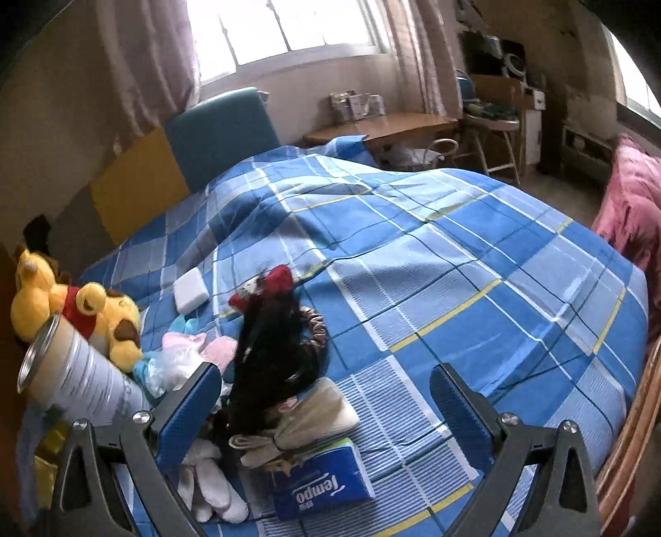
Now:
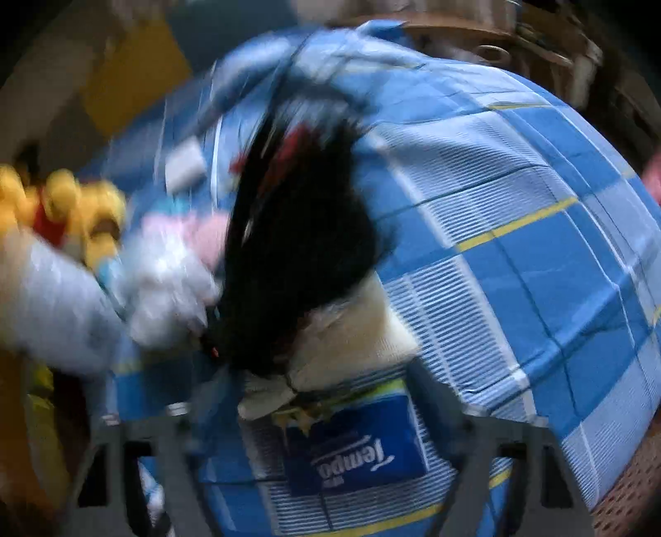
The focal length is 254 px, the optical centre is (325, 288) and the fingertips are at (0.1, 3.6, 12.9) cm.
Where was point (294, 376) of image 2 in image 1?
[278, 438]
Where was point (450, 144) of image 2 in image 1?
[387, 269]
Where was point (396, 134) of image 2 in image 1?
[346, 269]
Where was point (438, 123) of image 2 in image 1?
[381, 249]
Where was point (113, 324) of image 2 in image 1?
[133, 408]
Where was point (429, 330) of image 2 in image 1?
[370, 408]
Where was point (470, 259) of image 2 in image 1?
[399, 356]
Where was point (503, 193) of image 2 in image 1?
[429, 299]
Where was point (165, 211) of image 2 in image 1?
[179, 331]
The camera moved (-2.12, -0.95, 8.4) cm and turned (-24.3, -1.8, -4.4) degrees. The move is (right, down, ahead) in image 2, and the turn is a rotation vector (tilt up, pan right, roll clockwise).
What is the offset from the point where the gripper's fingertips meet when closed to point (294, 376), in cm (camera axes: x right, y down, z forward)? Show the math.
Match in image 1: (278, 438)
Lens distortion: too large to triangulate
Estimated depth ~ 10.8 cm
Right of the camera ~ -1.4 cm
Down from the camera ~ 3.9 cm
Offset = (right, down, depth) - fingertips = (-1.4, 3.9, 10.8) - (0.1, 3.6, 12.9) = (-1.5, 0.3, -2.1) cm
Would closing now pinch that exact spot? yes
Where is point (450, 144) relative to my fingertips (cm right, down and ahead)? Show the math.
Match in image 1: (387, 269)
Lens distortion: too large to triangulate
Estimated depth ~ 18.5 cm
Right of the camera ~ 11.5 cm
Down from the camera ~ -13.2 cm
Offset = (right, down, depth) - fingertips = (11.5, -13.2, 18.5) - (0.1, 3.6, 12.9) = (11.4, -16.8, 5.6) cm
Would closing now pinch that exact spot? no
